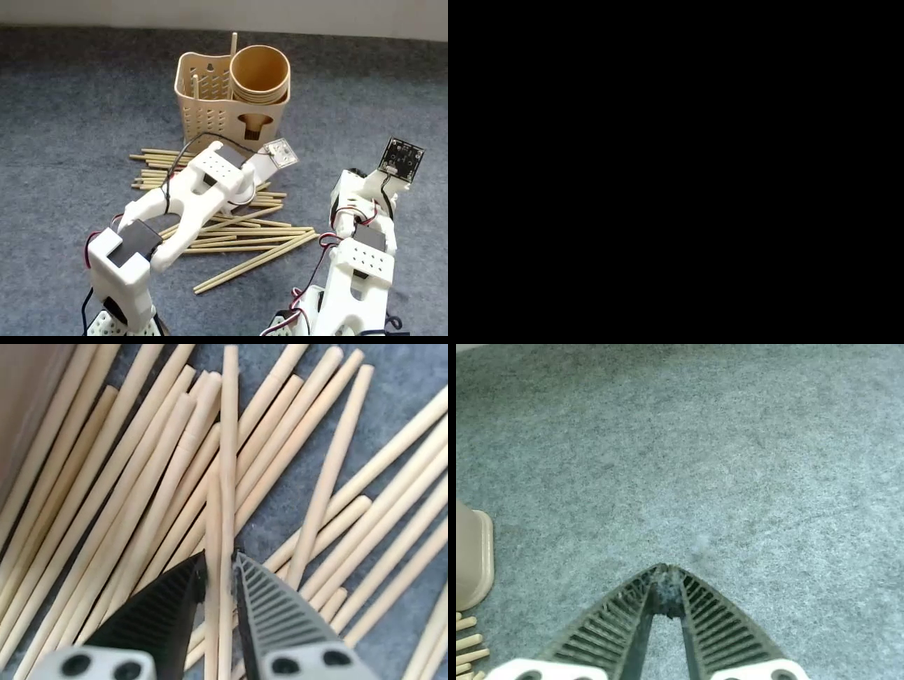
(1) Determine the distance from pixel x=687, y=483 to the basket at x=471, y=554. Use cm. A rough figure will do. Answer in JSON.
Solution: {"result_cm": 15}
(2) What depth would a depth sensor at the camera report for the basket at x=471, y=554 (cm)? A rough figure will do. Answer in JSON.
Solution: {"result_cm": 20}
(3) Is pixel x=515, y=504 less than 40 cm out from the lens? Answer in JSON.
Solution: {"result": true}
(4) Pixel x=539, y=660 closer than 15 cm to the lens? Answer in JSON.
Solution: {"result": true}
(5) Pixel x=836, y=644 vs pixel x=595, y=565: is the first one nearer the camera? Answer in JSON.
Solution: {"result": true}
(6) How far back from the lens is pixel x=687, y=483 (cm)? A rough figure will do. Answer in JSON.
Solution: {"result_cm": 23}
